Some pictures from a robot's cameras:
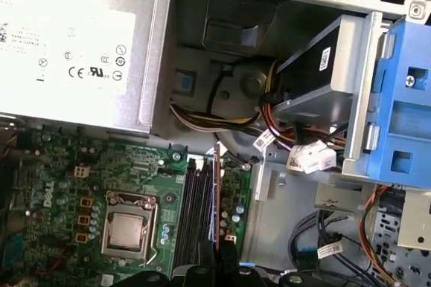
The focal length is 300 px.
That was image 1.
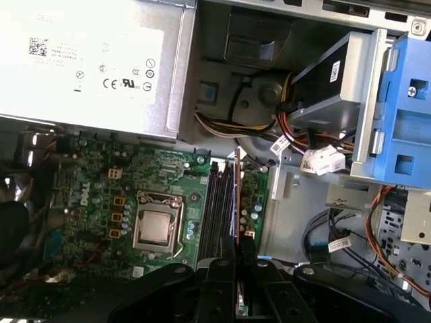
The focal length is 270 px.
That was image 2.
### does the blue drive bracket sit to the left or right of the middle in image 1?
Right

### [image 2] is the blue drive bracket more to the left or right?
Right

